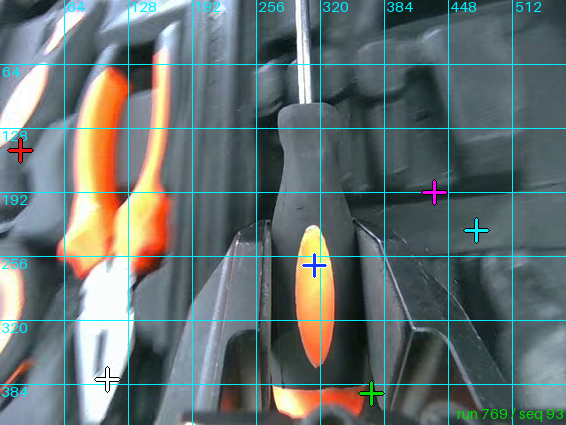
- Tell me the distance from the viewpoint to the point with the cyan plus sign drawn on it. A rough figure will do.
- The depth is 10 cm.
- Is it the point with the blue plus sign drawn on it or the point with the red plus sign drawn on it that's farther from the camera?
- I think the point with the red plus sign drawn on it.
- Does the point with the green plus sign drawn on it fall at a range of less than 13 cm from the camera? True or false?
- True
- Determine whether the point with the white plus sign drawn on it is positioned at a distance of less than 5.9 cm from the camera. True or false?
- False
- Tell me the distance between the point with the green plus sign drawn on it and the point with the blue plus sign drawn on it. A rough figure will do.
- 3 cm or so.
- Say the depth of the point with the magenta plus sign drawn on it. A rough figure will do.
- It's about 10 cm away.
